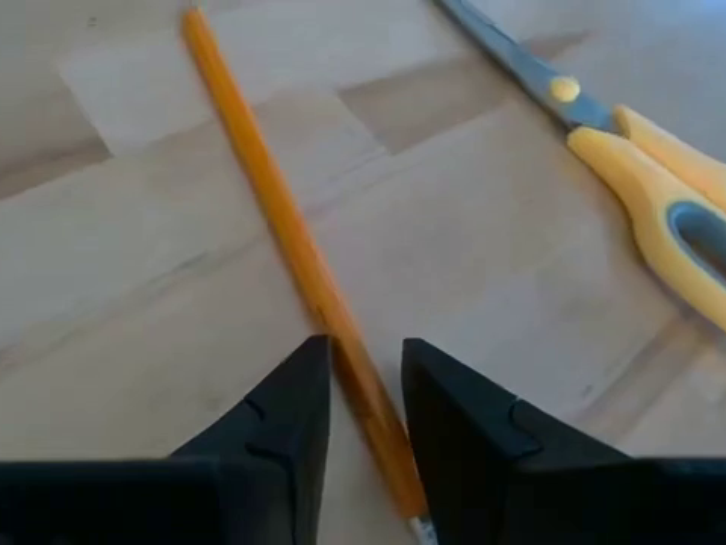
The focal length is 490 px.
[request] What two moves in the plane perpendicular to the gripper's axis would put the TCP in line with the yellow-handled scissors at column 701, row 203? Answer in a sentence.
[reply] The gripper should go 9.6 cm to the right and 2.6 cm up.
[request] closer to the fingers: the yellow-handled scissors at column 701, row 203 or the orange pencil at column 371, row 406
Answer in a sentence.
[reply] I'd say the orange pencil.
